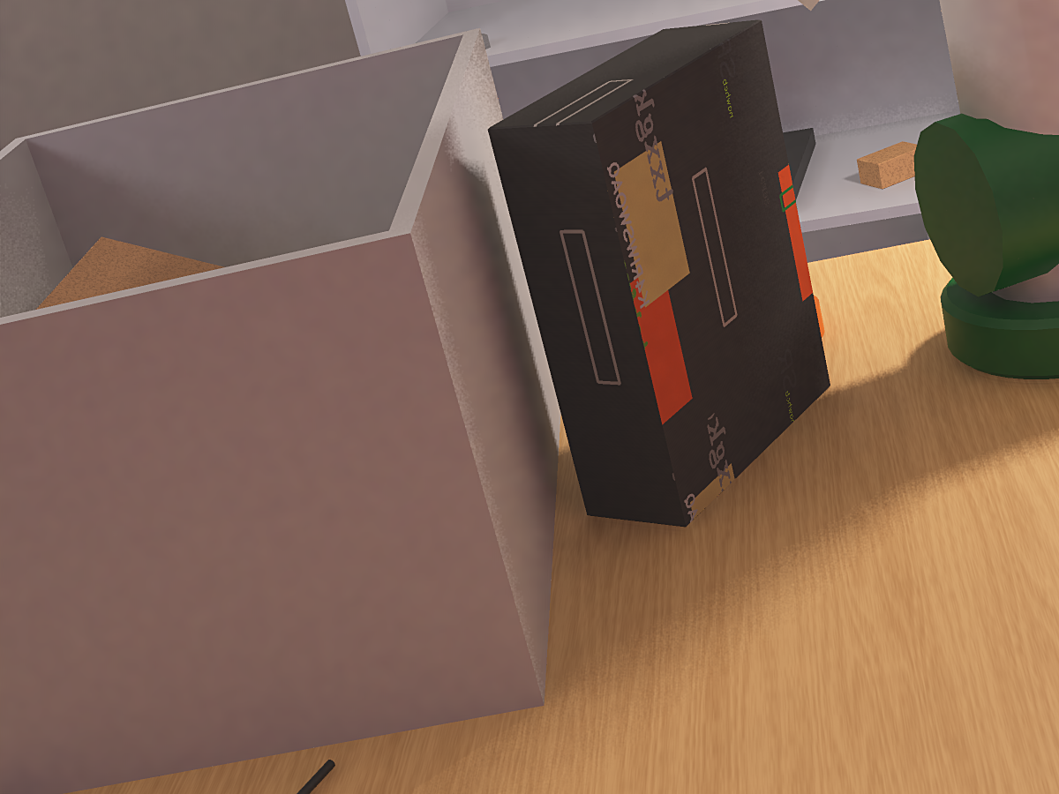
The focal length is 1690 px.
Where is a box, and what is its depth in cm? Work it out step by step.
Pixel: (665, 267)
Edge pixels: (619, 54), (729, 483)
Apparent size = sqrt((729 - 619)^2 + (483 - 54)^2) = 443 px
Actual size: about 22.9 cm
Distance = focal length * actual size / apparent size = 1690 * 22.9 / 443 = 87.4 cm
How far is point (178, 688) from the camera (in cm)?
73.6
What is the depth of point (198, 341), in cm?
67.0
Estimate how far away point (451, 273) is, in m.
0.724
